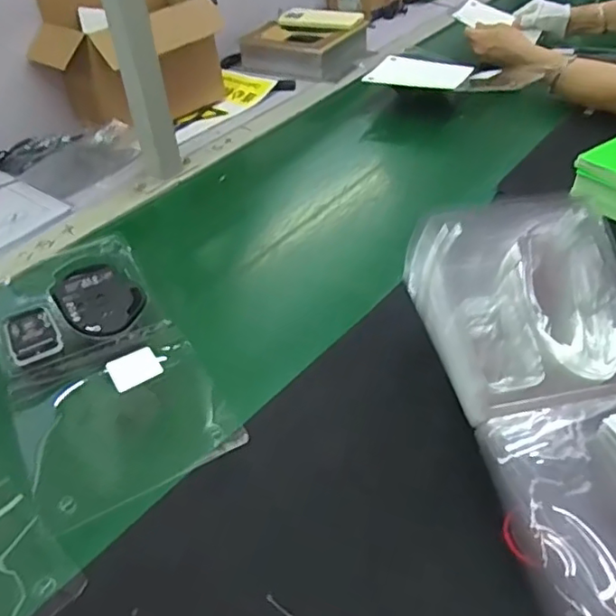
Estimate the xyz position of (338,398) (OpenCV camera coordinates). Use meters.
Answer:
(0.026, 0.077, 0.490)

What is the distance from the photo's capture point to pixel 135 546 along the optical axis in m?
0.410

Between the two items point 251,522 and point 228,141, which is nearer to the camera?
point 251,522

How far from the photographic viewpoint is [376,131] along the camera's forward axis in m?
0.916

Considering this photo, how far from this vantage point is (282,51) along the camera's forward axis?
104.7 cm

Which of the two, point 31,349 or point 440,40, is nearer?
point 31,349

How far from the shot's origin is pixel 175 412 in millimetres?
510

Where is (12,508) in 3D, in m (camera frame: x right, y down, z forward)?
(-0.227, 0.154, 0.447)

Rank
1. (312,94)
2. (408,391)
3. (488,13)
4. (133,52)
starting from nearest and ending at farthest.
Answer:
1. (408,391)
2. (133,52)
3. (312,94)
4. (488,13)

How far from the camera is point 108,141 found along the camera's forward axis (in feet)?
2.863

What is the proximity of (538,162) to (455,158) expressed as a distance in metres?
0.127

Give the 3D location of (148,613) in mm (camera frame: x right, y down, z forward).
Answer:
(-107, 205, 389)

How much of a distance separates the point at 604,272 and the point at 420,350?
16.6 cm

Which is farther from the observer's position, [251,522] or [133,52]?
[133,52]

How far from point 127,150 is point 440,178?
0.466 metres

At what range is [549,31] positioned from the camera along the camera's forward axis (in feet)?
3.553

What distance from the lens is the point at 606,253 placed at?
18.94 inches

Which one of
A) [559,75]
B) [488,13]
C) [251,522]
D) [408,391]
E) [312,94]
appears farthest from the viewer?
[488,13]

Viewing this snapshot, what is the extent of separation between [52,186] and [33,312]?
305 mm

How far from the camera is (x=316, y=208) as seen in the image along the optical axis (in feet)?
2.617

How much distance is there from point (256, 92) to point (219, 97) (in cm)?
6.9

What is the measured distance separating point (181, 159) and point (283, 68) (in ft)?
1.104

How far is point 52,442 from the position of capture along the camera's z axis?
0.472m
